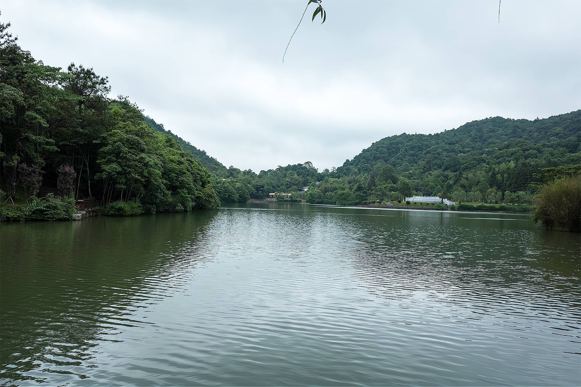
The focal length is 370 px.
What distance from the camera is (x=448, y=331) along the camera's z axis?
8188 millimetres

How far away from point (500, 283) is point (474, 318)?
17.7 feet

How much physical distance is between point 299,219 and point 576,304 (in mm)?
38122

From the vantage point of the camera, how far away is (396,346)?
23.7ft

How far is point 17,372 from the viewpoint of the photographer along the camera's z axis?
5.60 m

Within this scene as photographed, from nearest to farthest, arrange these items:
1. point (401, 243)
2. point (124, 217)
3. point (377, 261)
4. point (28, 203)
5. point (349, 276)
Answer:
point (349, 276)
point (377, 261)
point (401, 243)
point (28, 203)
point (124, 217)

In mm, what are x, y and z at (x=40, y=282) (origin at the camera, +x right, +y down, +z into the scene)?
(-7523, 2675, 11133)

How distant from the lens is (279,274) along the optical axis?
13828 mm

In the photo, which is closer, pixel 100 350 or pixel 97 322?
pixel 100 350

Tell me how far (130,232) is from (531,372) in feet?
80.9

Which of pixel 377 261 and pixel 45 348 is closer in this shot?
pixel 45 348

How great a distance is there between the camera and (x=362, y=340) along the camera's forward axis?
7.52 m

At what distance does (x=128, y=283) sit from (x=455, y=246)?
2012 cm

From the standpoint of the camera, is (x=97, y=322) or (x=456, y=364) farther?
(x=97, y=322)

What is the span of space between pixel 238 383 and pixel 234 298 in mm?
4836

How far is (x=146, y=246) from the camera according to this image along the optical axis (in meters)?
19.5

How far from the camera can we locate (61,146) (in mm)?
38906

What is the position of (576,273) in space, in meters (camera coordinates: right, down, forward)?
(12.27, 3.42, 15.88)

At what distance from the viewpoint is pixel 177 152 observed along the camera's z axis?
61375 mm

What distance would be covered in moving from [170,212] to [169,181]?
14.9 feet

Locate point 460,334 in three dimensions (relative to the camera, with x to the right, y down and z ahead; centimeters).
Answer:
(371, 307, 807)

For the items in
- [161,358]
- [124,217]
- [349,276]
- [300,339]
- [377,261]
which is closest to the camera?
[161,358]

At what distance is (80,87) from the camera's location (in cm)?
4138
